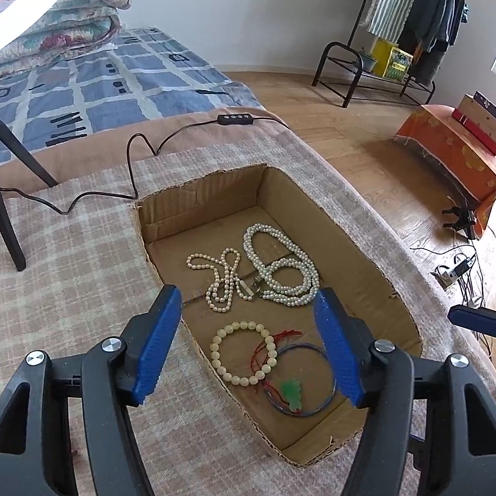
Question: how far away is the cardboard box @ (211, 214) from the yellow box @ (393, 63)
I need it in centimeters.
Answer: roughly 208.1 centimetres

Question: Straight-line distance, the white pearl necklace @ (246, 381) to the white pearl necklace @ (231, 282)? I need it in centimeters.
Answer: My estimate is 9.7 centimetres.

